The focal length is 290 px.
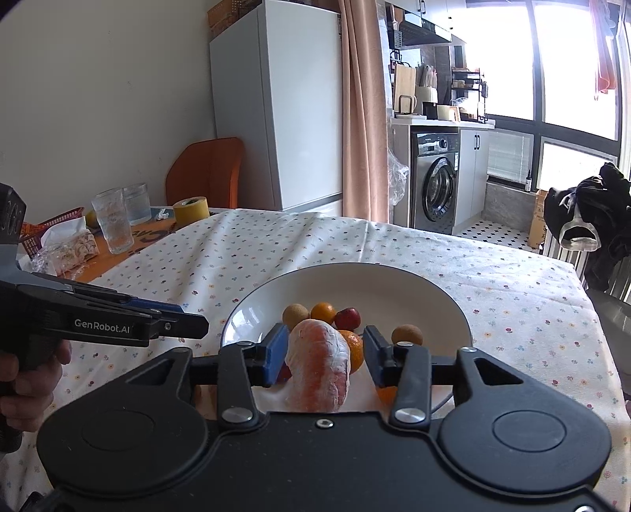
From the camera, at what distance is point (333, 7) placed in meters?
0.961

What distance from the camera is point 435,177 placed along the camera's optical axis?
1.741 metres

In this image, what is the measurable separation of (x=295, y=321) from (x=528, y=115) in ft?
9.297

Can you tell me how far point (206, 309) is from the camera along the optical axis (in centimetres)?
33.0

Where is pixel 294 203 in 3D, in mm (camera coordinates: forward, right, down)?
(1163, -120, -226)

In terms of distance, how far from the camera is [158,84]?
1.054 m

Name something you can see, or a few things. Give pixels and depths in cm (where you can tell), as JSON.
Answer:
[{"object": "yellow tape roll", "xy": [191, 210], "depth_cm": 58.8}, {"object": "red basket", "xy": [41, 228]}]

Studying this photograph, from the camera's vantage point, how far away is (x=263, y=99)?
0.967 metres

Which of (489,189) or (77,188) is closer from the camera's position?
(77,188)

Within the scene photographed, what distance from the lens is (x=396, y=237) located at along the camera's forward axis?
480 mm

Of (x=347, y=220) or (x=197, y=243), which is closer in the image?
(x=197, y=243)

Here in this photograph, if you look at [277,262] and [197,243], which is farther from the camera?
[197,243]

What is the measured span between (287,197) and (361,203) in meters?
0.376

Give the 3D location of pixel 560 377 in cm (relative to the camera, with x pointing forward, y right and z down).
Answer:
(18.9, 21.9, 10.8)

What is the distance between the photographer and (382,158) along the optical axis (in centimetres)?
129.3

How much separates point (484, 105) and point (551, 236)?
1.859 m

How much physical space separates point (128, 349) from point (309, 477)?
0.317 metres

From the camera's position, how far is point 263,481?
0.039 m
